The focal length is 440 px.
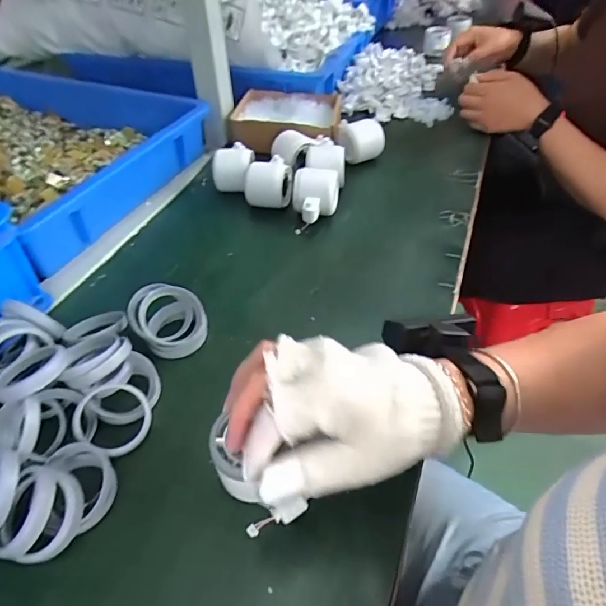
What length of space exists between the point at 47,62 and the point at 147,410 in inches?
37.20

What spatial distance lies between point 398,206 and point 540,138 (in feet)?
1.03

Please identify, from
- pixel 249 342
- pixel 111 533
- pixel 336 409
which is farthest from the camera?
pixel 249 342

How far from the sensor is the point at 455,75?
903 mm

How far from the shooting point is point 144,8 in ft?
2.61

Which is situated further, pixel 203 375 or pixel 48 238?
pixel 48 238

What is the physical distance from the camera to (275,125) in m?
0.70

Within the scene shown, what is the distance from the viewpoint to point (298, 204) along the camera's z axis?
22.51 inches

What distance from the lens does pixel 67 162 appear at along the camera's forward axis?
671 millimetres

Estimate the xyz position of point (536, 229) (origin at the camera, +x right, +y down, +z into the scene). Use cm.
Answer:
(40.8, -12.8, 76.3)

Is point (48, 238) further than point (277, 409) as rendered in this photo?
Yes

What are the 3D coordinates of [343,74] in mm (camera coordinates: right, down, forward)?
(85, -483, 922)

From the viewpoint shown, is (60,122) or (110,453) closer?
(110,453)

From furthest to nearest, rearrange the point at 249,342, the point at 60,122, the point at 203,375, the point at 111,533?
the point at 60,122 → the point at 249,342 → the point at 203,375 → the point at 111,533

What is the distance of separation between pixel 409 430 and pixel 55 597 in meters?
0.26

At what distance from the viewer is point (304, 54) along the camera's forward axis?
83.9 centimetres

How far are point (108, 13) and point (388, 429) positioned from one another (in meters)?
0.93

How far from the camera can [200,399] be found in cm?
38.7

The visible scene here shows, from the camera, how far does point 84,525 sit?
313mm

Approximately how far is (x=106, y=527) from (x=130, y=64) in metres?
0.86

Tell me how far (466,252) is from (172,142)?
0.44 metres

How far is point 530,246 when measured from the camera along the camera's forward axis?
77.8 centimetres

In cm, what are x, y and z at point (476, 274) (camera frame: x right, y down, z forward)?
(32.9, -5.4, 82.8)
